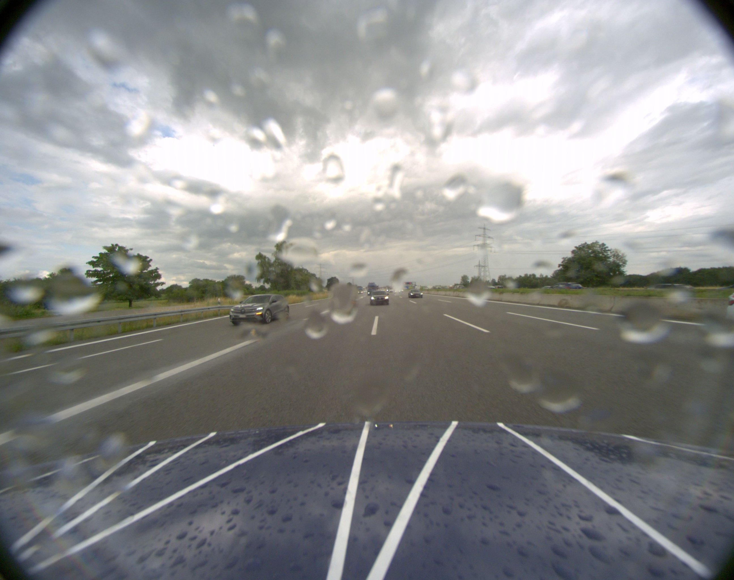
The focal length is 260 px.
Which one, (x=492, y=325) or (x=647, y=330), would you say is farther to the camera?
(x=492, y=325)

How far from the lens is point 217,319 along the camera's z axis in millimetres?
17489

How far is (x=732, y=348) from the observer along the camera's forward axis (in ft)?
16.0

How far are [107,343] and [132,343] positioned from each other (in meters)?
1.33

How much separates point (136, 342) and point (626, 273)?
94615 millimetres

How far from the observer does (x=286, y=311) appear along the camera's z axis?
1552cm

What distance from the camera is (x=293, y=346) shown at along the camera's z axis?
795 centimetres

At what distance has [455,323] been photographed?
37.3 ft

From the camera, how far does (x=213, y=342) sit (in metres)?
9.07

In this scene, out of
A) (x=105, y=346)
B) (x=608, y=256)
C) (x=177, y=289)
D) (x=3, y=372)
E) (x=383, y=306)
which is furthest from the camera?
(x=608, y=256)

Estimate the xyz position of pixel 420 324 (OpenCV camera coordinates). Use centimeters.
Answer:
(237, 142, 1166)

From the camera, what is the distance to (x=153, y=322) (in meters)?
13.9

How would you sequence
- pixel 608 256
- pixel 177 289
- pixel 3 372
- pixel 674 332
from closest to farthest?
pixel 674 332, pixel 3 372, pixel 177 289, pixel 608 256

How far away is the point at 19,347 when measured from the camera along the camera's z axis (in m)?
8.51

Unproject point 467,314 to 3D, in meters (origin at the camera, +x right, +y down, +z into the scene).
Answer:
(5.58, 1.24, 14.51)

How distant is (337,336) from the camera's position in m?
9.31

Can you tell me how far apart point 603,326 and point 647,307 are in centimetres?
364

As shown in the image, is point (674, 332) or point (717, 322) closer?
point (717, 322)

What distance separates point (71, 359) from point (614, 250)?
96.3 metres

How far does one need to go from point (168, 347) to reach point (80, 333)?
27.4 ft

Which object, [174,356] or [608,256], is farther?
[608,256]

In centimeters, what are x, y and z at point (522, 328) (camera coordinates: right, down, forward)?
(578, 134, 969)

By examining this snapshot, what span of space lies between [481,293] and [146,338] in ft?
100
